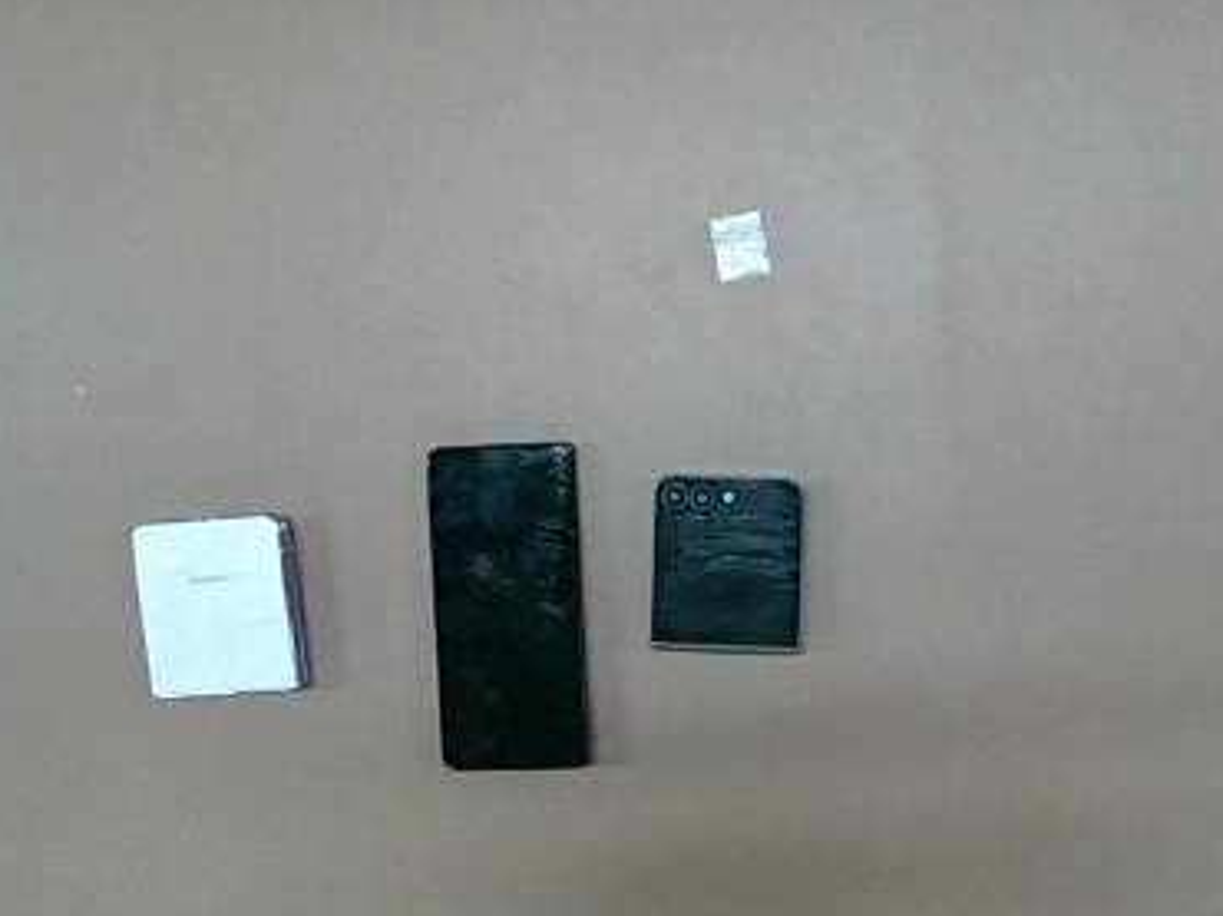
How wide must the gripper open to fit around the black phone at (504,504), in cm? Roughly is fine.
7
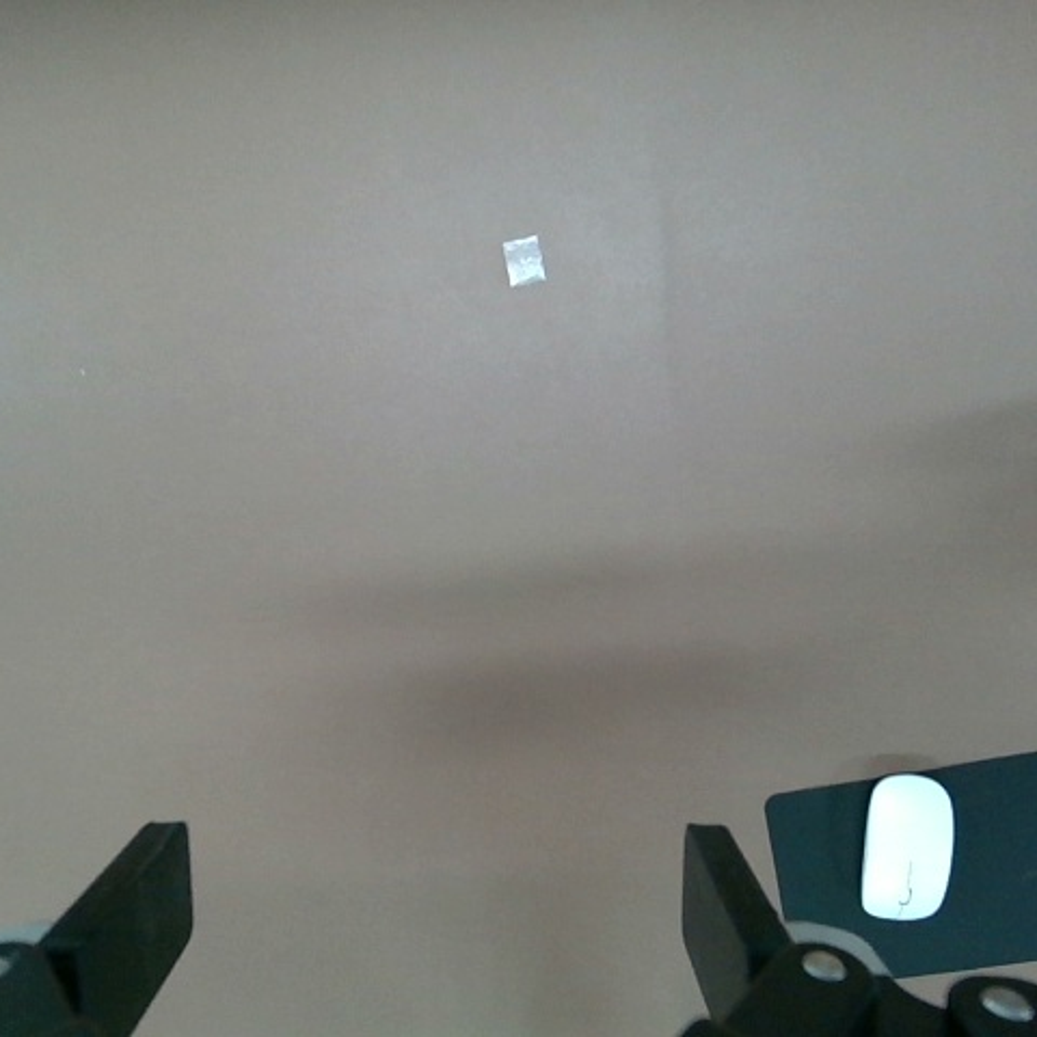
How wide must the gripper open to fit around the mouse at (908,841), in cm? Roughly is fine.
6
